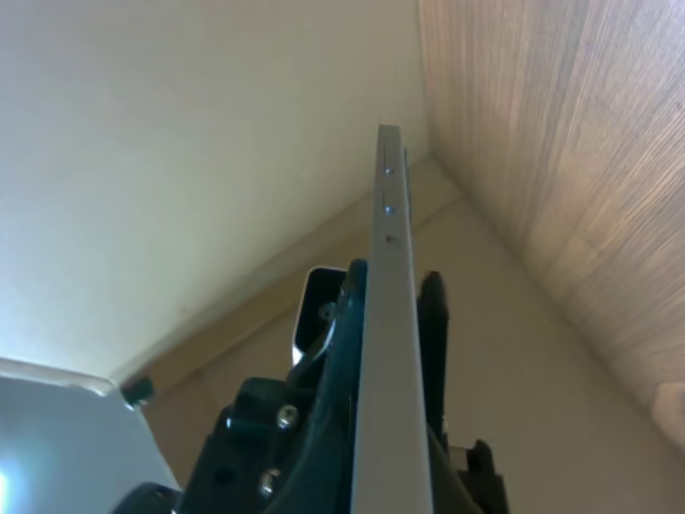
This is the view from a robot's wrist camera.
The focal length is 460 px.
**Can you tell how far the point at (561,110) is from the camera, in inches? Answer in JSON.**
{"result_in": 17.6}

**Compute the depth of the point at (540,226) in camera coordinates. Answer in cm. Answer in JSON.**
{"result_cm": 65.1}

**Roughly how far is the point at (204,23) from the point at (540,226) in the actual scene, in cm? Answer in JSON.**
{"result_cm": 49.8}

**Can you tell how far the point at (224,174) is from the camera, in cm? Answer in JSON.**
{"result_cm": 66.1}

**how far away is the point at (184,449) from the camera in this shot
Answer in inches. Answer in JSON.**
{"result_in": 35.5}

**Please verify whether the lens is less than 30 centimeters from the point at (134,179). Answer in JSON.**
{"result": false}

